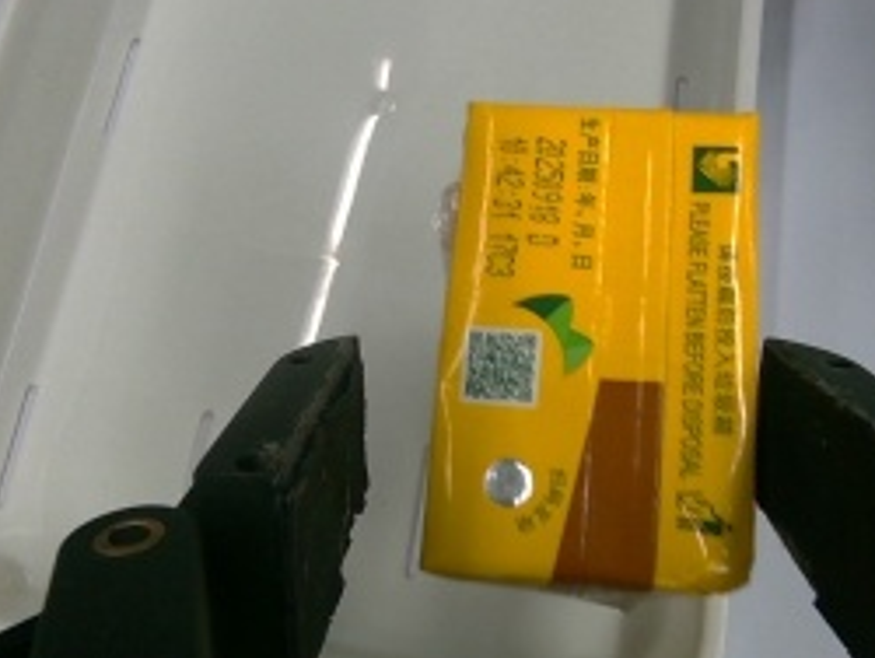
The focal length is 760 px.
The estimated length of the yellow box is 6.1 cm.
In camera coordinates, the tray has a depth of 23.4 cm.
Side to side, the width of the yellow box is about 3.9 cm.
